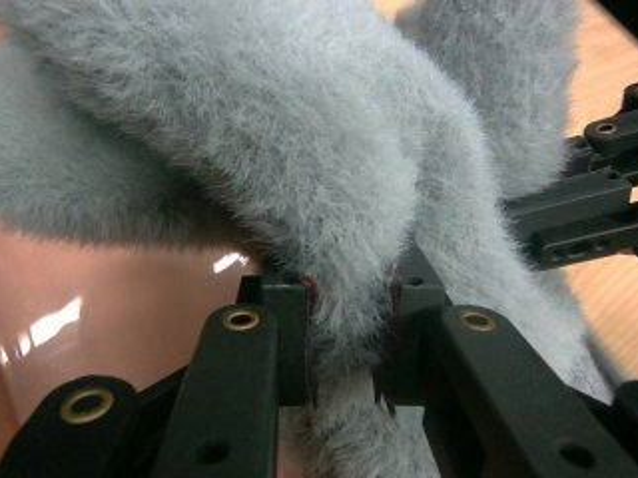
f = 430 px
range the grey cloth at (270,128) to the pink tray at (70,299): 16.0 cm
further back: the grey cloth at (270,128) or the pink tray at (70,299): the pink tray
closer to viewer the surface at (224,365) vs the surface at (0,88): the surface at (224,365)
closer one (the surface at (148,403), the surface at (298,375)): the surface at (148,403)
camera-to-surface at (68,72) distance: 7.6 cm
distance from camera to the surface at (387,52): 8.8 cm
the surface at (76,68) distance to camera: 7.4 cm
